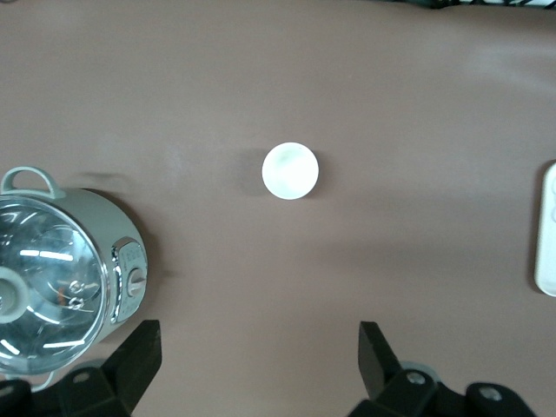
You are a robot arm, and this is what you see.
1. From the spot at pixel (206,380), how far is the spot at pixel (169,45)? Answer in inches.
about 22.0 in
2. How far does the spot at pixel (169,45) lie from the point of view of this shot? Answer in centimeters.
about 52.8 cm
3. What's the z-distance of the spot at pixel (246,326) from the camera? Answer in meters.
about 0.570 m
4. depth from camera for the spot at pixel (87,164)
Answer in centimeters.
about 55.0 cm
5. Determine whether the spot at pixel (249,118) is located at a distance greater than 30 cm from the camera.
yes
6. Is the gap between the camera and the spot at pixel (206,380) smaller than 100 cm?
yes
